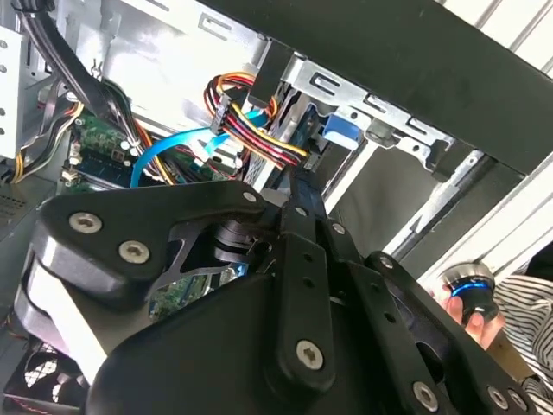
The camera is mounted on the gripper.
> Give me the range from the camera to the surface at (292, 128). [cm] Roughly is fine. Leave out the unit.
17
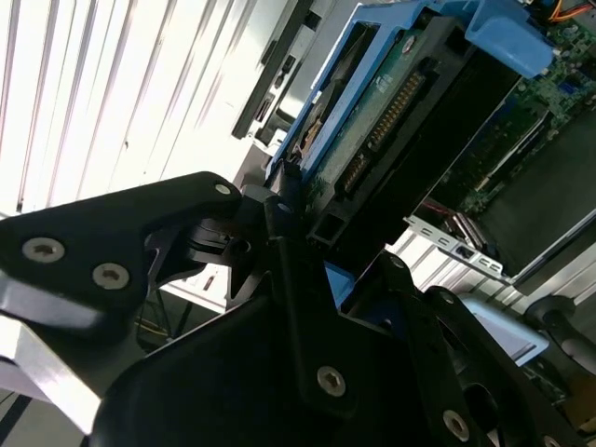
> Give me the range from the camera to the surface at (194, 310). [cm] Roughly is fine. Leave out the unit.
169
